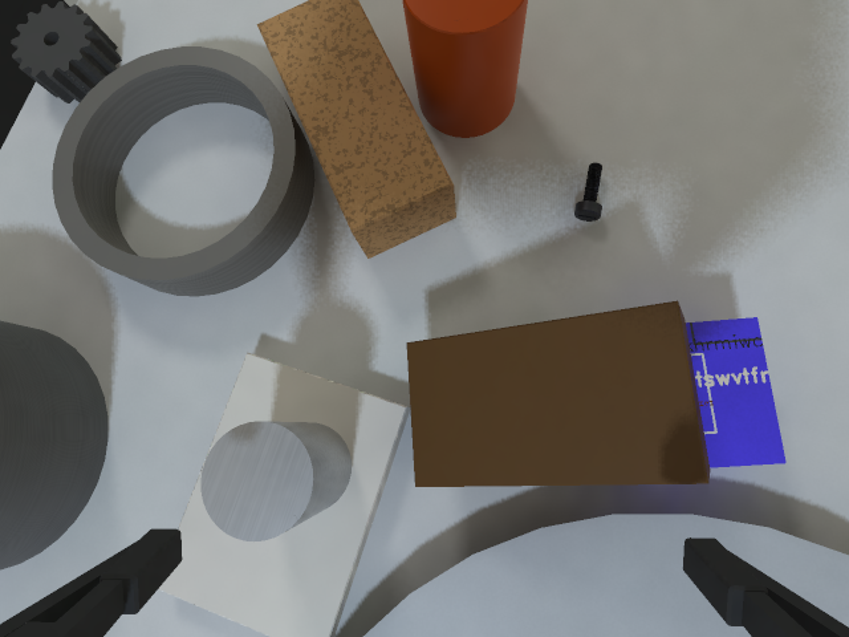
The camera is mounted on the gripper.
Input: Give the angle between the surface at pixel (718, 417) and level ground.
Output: 0°
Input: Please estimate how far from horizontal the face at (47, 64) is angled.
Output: 1°
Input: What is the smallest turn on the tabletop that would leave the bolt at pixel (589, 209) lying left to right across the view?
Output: 78°
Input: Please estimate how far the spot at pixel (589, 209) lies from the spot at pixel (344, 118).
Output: 92 millimetres
